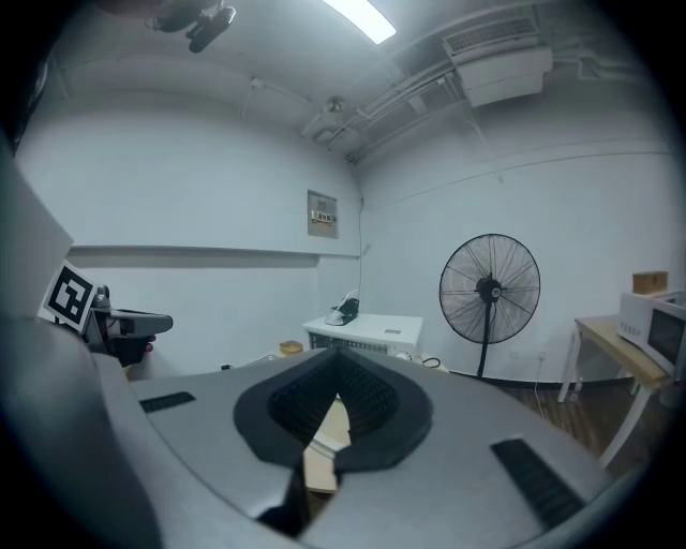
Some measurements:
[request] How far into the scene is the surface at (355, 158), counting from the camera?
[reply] 2228mm.
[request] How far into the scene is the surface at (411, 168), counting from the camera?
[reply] 1739mm.
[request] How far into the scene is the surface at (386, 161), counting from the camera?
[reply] 1980mm.
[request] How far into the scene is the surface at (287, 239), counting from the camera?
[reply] 1559mm.
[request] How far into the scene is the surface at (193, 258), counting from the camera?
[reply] 1080mm.
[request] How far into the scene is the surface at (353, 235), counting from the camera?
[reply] 2205mm.
